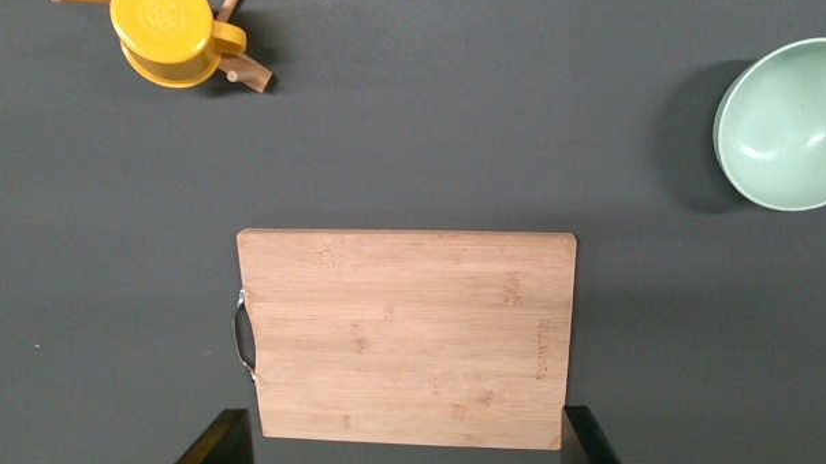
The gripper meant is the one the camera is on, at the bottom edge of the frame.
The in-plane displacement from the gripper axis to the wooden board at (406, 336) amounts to 1.0 inches to the left and 2.6 inches down.
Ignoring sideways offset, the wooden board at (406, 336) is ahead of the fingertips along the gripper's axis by 14.5 inches.
